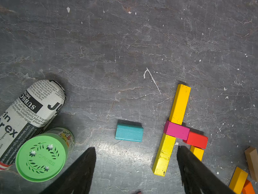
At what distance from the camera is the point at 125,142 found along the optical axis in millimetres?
255

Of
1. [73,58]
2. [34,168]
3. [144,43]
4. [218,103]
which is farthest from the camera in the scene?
[218,103]

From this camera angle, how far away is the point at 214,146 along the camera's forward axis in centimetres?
29.1

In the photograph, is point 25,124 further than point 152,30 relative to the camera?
No

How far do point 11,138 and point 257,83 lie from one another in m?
0.614

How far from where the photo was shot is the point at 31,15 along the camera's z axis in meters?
0.222

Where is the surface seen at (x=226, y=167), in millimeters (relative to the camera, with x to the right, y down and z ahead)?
(283, 191, 299)

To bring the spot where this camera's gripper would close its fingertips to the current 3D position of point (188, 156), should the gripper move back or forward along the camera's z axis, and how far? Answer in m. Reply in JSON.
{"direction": "back", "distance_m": 0.020}

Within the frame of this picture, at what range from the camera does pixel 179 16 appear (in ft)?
0.876

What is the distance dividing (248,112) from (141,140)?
34.7 cm

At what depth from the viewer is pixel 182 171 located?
0.088 m

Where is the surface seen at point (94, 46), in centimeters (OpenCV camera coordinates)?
(-7.4, -10.3, 24.0)

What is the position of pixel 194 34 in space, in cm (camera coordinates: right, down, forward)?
(17.6, -15.9, 27.4)

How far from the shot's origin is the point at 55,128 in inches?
8.87

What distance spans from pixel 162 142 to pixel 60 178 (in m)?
0.233

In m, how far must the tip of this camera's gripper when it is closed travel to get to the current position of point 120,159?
0.181

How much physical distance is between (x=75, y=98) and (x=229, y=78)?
416 mm

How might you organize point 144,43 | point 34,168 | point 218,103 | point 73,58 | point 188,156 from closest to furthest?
point 188,156 < point 34,168 < point 73,58 < point 144,43 < point 218,103

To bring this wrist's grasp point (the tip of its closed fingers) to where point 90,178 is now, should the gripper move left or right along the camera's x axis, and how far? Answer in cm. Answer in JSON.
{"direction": "left", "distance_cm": 3.8}

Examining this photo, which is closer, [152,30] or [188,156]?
[188,156]

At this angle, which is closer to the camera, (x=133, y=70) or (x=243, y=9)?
(x=133, y=70)

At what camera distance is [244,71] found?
0.302 metres

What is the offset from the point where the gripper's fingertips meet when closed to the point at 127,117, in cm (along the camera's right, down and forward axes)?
(-1.1, -0.4, 15.7)

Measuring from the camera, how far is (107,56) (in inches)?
9.61

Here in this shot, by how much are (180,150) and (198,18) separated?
340 millimetres

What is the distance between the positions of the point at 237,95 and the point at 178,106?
212 mm

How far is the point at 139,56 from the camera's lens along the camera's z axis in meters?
0.254
